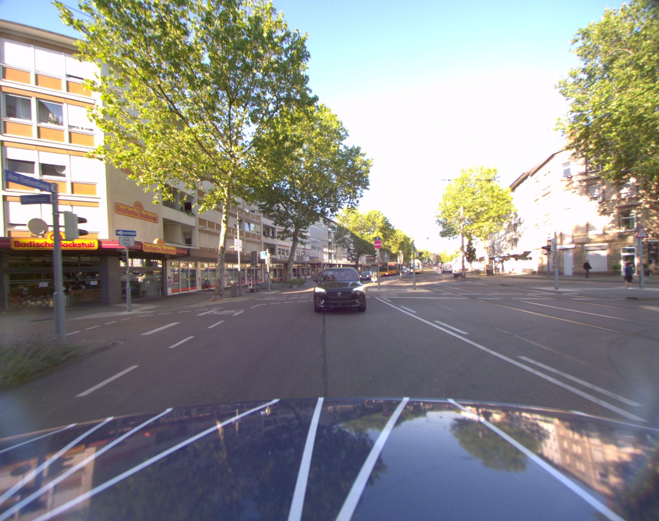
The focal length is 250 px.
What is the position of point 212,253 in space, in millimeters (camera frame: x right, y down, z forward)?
(-10255, -530, 21508)

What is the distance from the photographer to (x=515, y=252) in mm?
43221

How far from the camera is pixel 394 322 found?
25.2 ft

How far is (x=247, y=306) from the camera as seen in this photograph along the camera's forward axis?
500 inches

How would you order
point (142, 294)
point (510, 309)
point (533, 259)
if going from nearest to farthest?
point (510, 309) → point (142, 294) → point (533, 259)

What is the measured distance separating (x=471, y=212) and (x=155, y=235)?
1667 inches

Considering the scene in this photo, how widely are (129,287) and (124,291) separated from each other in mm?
474

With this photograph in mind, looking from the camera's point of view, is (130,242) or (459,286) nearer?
(130,242)

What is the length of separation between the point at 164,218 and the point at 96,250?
25.2 feet

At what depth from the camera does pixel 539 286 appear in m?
18.2

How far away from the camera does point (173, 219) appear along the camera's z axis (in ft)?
67.0

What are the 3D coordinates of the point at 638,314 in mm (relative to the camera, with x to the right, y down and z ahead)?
(9952, 1746, 8452)

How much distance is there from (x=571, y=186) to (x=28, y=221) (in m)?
47.8

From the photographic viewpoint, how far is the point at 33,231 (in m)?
11.7

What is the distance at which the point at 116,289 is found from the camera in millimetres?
14655

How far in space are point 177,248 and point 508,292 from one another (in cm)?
2164

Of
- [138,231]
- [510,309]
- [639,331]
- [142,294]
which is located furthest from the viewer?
[142,294]

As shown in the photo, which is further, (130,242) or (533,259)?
(533,259)

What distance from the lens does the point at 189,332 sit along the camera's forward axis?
23.6 ft

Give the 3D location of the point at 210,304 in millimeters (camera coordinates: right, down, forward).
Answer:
(-6544, 2437, 13438)

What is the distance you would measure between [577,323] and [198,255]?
21.3m

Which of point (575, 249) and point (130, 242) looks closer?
point (130, 242)

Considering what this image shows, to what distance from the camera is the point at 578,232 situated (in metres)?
30.1
